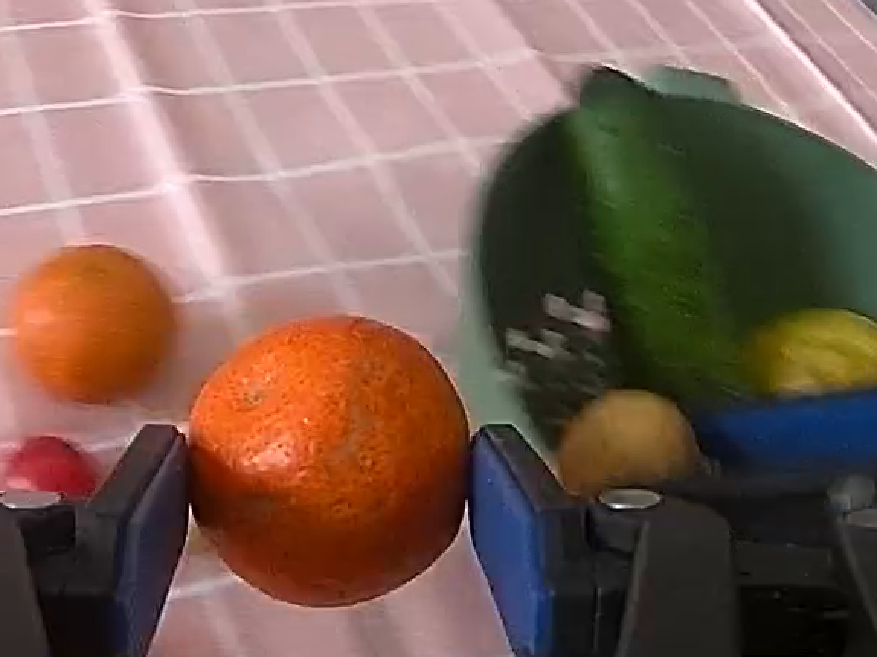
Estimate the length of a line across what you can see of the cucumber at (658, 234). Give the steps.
True size: about 3.3 cm
Opposite edges: (593, 254), (704, 221)
Size in the image = sqrt((704 - 593)^2 + (254 - 221)^2) = 116 px
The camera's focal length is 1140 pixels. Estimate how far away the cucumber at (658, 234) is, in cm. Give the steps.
Distance = focal length * true size / size in the image = 1140 * 3.3 / 116 = 32.4 cm
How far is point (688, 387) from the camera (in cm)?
30.2
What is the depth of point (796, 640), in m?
0.087
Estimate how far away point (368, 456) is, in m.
0.135
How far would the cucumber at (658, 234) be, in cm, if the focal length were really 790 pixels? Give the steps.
Distance = focal length * true size / size in the image = 790 * 3.3 / 116 = 22.5 cm
